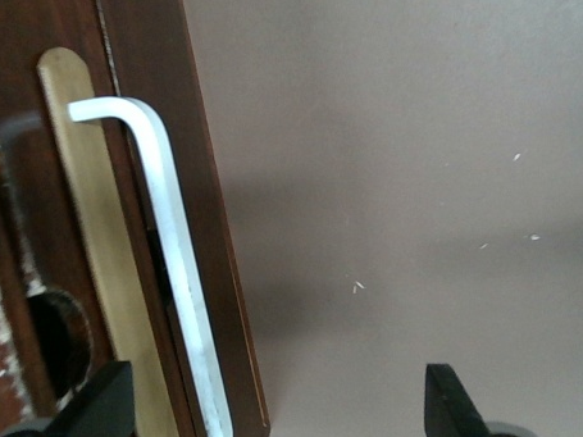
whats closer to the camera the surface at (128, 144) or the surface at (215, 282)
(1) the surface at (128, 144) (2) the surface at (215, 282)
1

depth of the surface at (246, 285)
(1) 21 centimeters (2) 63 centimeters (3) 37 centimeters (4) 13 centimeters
3

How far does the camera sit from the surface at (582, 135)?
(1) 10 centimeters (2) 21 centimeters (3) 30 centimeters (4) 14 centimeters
3

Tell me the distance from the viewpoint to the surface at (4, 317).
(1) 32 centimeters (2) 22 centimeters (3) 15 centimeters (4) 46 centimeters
3

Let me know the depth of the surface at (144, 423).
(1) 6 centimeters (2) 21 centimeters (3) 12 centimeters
2

